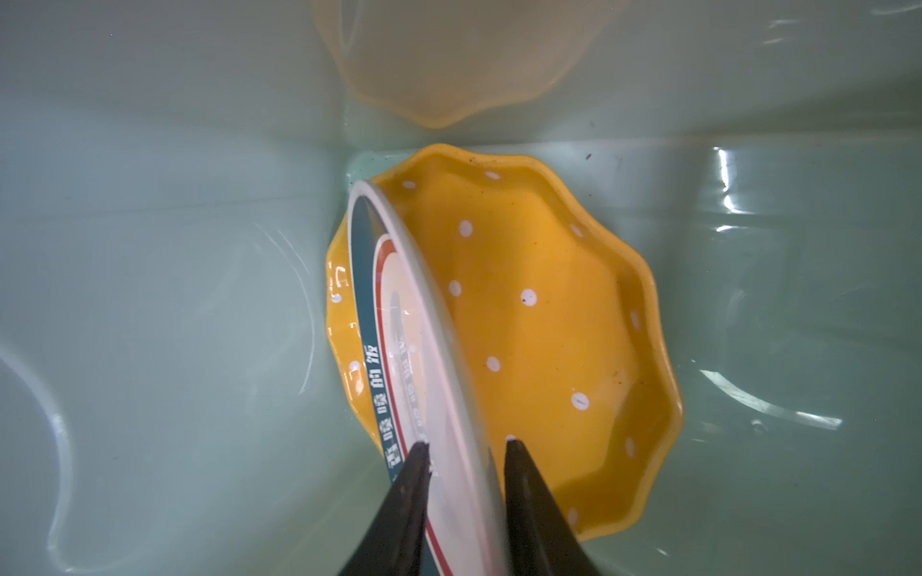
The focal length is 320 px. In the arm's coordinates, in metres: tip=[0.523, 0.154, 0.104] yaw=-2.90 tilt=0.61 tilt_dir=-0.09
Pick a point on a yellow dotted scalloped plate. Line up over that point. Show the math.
Yellow dotted scalloped plate: at (549, 324)
Going straight down, the gripper lands at: (548, 349)
Offset right in the image ~ -0.001 m
Offset up in the image ~ 0.012 m
Image right, in the arm's axes = (cos(yaw), sin(yaw)) = (cos(-2.90), sin(-2.90)) = (-0.971, -0.239)
Image up, in the arm's axes = (-sin(yaw), cos(yaw)) = (0.239, -0.971)
Move = offset right * image right + offset up * image up = -0.001 * (-0.971, -0.239) + 0.012 * (0.239, -0.971) = (0.004, -0.011) m
Target = tip + move = (0.523, 0.154) + (0.004, -0.011) = (0.527, 0.143) m
Distance to move = sqrt(0.004**2 + (-0.011)**2) = 0.012 m
Already lined up (within 0.02 m)? 0.012 < 0.02, so yes
